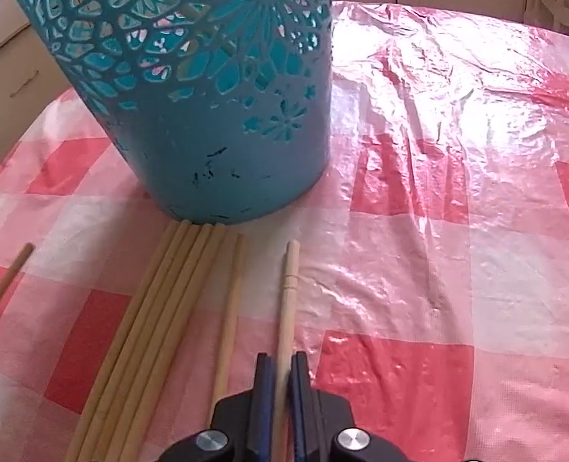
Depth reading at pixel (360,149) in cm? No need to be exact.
19
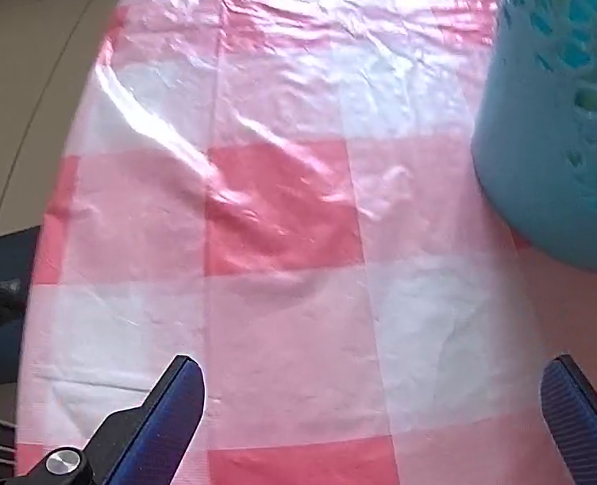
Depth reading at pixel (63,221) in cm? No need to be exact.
17
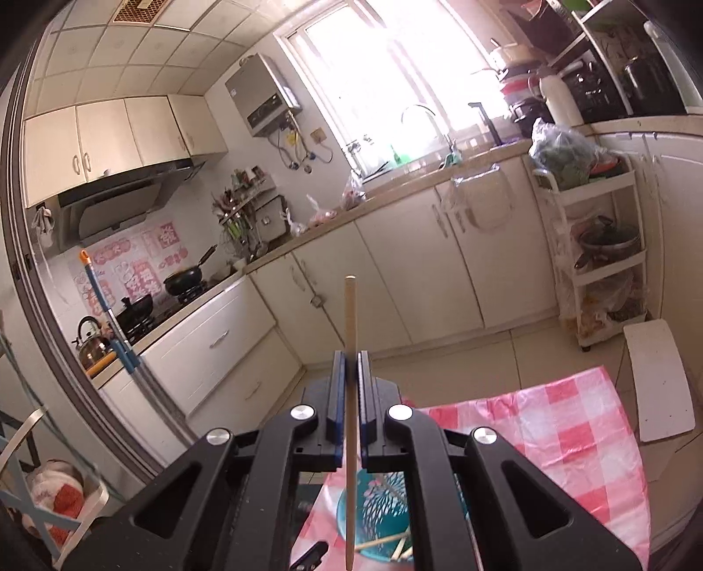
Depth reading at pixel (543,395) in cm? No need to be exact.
34
